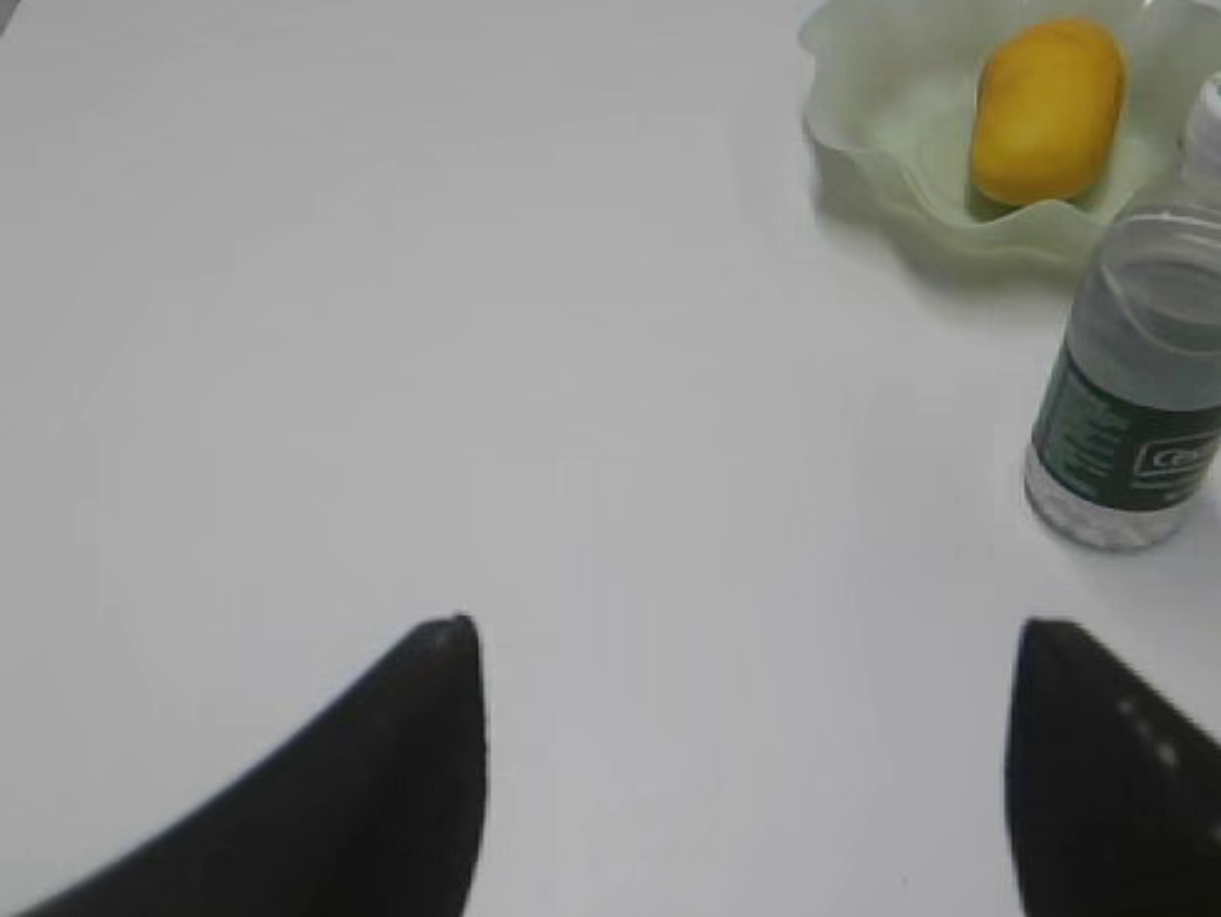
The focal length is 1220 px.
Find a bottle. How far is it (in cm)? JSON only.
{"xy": [1182, 300], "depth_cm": 34.9}
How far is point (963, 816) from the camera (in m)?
0.36
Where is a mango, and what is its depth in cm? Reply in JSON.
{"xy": [1050, 98], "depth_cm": 53.0}
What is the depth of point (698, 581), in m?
0.41
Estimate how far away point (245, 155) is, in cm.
56.7
